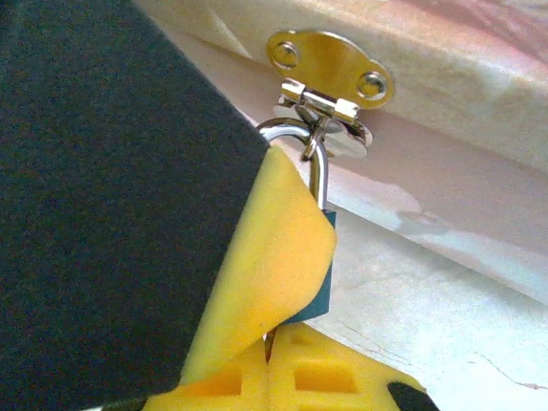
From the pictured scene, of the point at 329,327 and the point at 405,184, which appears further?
the point at 329,327

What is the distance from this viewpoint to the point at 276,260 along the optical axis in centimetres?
5.8

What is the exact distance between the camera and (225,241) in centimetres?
4.9

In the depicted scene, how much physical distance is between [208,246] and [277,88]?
0.06 metres

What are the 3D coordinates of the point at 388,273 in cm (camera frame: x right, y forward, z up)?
(5.0, 16.6, -3.0)

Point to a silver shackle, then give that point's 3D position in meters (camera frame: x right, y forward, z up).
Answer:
(318, 173), at (0.011, 0.089, 0.008)

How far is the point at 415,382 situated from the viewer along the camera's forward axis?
0.07 m

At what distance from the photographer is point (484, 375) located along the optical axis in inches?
6.12

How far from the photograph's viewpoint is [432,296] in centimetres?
16.2

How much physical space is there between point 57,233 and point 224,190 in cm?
2.0

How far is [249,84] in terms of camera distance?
9.6 cm

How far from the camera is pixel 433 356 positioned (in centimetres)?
15.9

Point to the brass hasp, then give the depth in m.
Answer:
[329, 62], 0.068 m

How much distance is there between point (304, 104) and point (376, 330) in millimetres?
119

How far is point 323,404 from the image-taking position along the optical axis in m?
0.06

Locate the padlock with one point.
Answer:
[324,291]

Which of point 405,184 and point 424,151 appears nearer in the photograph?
point 424,151

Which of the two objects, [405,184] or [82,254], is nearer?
[82,254]

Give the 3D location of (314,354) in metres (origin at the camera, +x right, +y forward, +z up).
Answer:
(0.008, 0.073, -0.029)

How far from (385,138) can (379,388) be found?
0.172 feet
